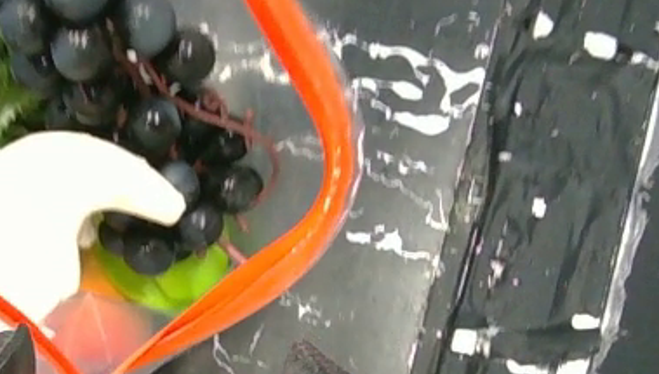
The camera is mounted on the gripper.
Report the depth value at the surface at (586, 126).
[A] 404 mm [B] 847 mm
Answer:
[A]
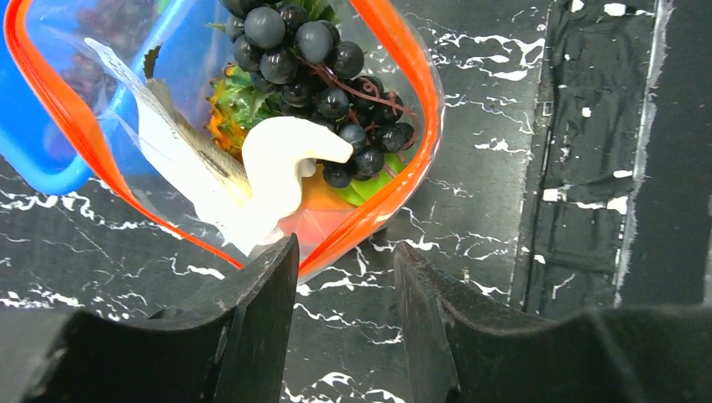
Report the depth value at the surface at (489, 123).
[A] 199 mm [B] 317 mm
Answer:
[B]
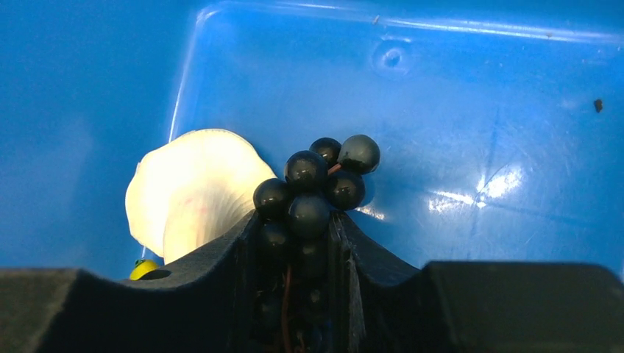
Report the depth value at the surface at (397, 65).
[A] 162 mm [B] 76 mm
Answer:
[A]
